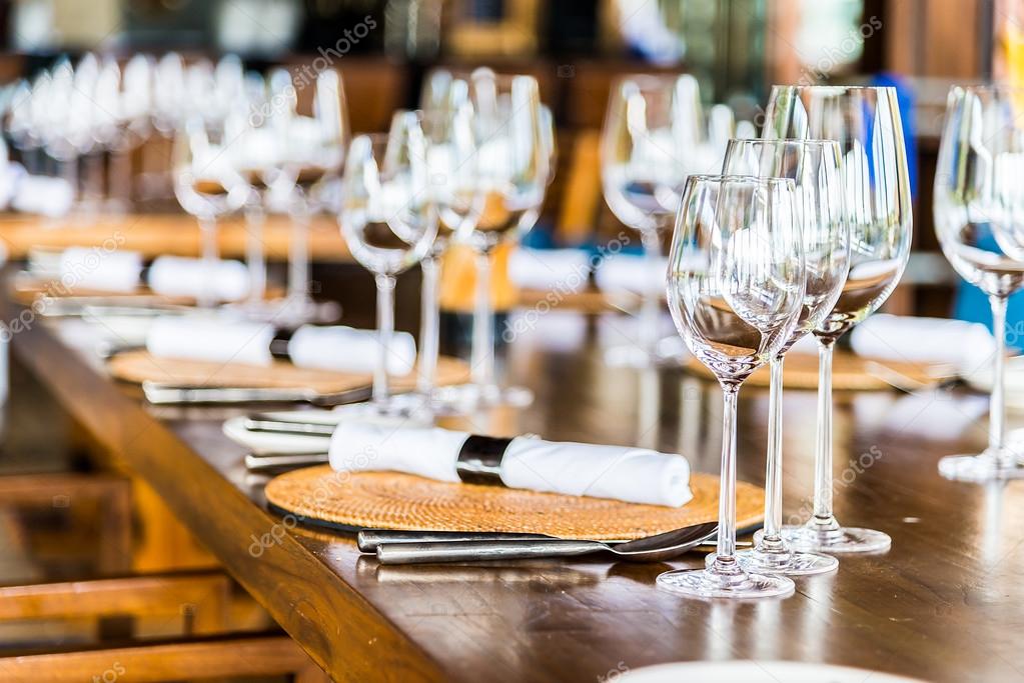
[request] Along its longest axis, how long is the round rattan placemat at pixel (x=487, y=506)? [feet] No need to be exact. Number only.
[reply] 1
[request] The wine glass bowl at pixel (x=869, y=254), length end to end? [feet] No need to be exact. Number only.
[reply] 1
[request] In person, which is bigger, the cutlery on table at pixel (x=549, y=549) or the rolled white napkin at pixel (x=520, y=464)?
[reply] rolled white napkin
